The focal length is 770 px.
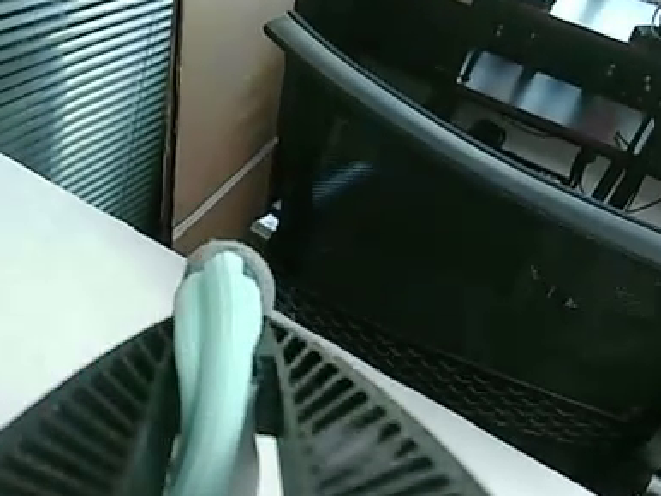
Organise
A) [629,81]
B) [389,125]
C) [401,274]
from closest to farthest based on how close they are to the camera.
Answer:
[389,125]
[401,274]
[629,81]

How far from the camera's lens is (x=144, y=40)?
1.197 m

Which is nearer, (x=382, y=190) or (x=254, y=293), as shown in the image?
(x=254, y=293)

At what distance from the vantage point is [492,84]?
4.217 ft

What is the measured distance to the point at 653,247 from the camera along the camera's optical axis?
53.7 centimetres

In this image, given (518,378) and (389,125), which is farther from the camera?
(518,378)

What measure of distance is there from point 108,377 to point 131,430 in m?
0.014

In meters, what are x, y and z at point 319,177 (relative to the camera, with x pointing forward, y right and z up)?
(0.725, -0.010, 0.067)

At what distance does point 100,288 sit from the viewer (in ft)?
1.965

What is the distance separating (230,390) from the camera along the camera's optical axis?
117 millimetres

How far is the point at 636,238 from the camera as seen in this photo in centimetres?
53.9

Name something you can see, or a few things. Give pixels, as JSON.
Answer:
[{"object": "black mesh chair", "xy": [500, 276]}]

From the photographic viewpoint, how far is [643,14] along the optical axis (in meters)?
1.237

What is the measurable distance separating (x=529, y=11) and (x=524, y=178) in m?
0.659

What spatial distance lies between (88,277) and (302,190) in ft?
0.810

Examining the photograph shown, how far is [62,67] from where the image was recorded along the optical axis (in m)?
1.071

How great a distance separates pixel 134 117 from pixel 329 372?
1232 mm

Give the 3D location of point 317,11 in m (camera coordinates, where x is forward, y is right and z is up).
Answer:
(1.568, -0.026, 0.488)
